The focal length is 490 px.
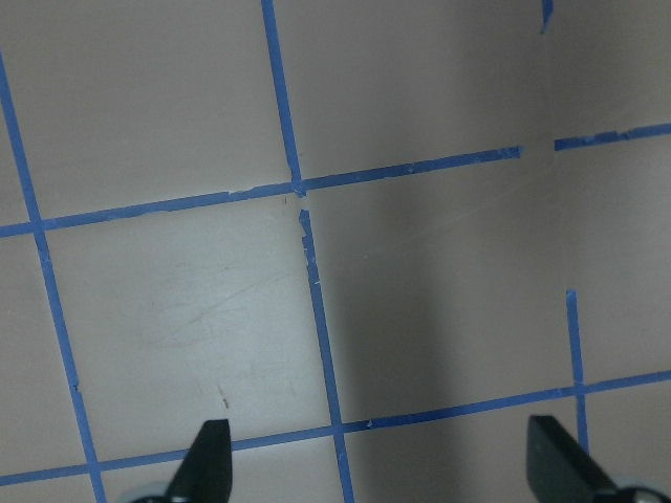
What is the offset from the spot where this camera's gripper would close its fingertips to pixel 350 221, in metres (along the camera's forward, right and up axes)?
(0.288, -0.001, 0.087)

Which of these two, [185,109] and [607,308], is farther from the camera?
[607,308]

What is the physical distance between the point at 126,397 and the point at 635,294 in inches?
19.61

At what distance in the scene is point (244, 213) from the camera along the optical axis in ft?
1.455

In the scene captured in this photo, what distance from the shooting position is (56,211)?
1.436 feet

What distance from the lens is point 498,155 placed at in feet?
1.454

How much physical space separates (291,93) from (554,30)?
0.782 ft

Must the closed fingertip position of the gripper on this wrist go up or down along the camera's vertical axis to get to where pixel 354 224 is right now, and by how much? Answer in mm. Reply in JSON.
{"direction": "up", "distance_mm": 84}

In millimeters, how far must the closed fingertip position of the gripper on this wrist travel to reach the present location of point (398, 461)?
359

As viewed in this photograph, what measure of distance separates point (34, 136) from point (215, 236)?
0.180 m

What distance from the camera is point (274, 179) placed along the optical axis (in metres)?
0.440

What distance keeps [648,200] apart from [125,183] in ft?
1.580

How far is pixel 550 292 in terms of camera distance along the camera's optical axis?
1.519ft

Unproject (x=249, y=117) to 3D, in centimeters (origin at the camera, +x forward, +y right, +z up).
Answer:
(43.2, -7.9, 12.1)

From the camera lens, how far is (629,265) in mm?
462

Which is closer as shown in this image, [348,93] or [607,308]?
[348,93]

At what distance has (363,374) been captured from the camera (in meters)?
0.469

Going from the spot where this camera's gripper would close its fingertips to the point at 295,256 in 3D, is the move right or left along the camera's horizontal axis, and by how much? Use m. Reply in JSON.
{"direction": "left", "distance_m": 0.052}

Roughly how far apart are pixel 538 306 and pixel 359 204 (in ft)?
0.648

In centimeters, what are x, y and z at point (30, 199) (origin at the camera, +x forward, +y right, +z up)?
(43.6, -27.6, 4.8)

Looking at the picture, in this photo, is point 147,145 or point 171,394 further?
point 171,394

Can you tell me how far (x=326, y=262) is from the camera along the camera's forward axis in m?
0.453

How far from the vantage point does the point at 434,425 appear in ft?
1.570

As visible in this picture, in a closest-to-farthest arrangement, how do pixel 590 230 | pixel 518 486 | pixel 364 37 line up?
pixel 364 37 → pixel 590 230 → pixel 518 486

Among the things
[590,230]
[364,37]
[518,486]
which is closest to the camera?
[364,37]

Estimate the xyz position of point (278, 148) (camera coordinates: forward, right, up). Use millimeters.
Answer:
(436, -54, 95)

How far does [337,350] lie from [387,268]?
0.302 feet
